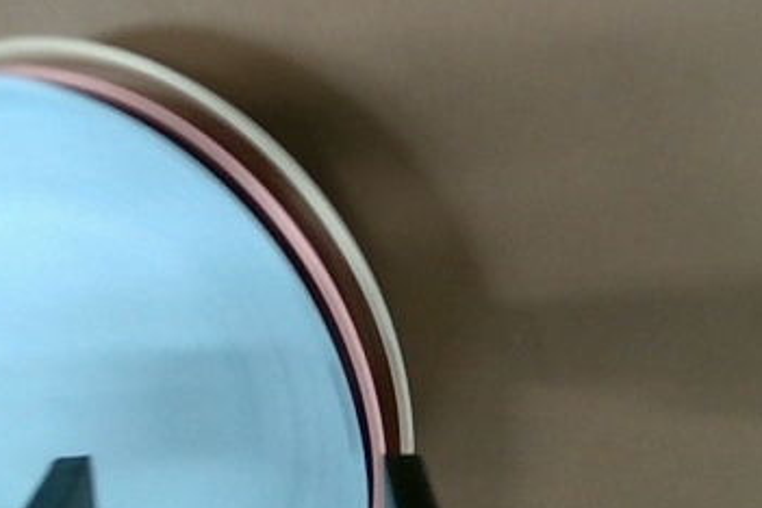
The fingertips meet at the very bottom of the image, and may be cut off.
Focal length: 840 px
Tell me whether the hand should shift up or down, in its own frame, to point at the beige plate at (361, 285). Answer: You'd move up.
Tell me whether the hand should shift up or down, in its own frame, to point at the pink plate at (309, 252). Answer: You'd move up.
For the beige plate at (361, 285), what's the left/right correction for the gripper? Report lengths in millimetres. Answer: Probably 27 mm to the right.
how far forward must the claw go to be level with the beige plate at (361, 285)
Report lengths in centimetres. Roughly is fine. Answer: About 3 cm, forward only.
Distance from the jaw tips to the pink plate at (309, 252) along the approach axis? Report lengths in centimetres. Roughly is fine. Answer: 2 cm in the pointing direction.
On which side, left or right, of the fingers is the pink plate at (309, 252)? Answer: Confirmed: right.
